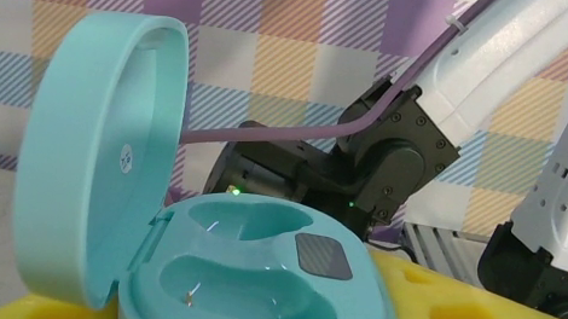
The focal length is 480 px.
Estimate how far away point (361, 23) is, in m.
0.673
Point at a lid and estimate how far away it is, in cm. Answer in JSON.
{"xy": [64, 180], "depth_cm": 6.2}
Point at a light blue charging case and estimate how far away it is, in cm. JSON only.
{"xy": [250, 293], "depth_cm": 7.9}
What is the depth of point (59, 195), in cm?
6.2
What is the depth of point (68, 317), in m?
0.074
